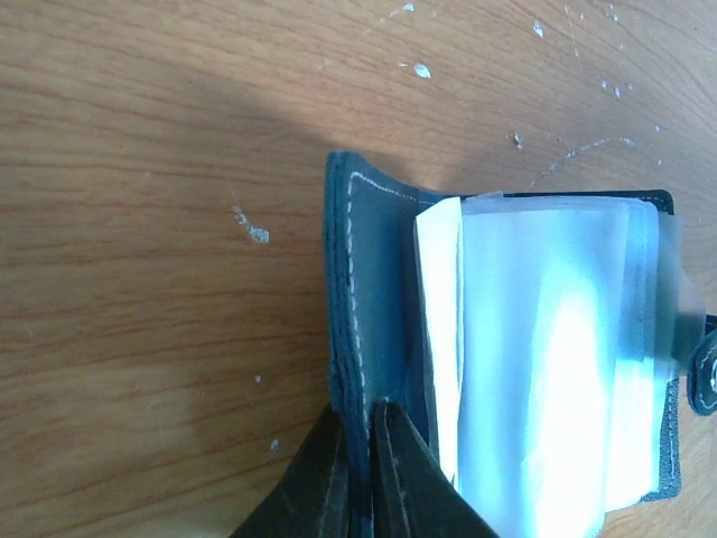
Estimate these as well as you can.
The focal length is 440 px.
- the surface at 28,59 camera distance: 77mm
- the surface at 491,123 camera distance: 150mm
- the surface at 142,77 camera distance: 88mm
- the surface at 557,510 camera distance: 123mm
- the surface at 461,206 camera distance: 118mm
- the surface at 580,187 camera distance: 184mm
